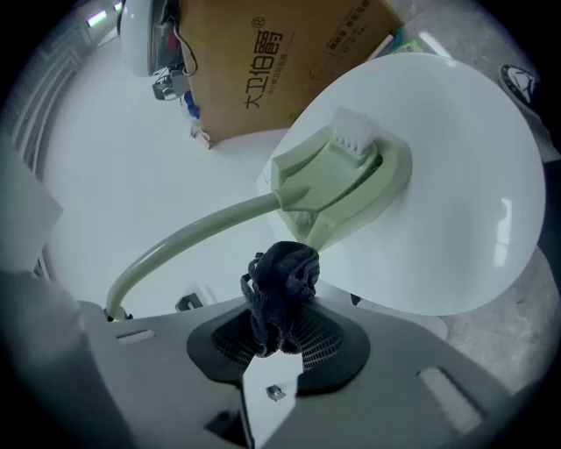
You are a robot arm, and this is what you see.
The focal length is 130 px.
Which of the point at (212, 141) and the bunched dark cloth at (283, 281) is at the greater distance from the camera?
the point at (212, 141)
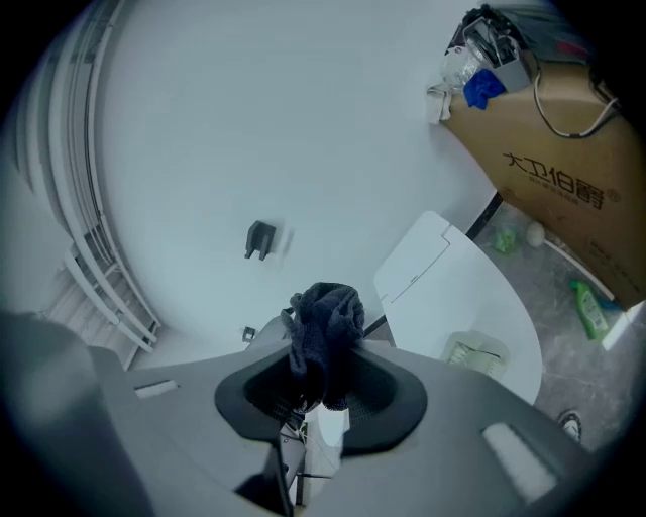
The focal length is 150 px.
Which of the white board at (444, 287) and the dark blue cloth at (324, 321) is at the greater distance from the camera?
the white board
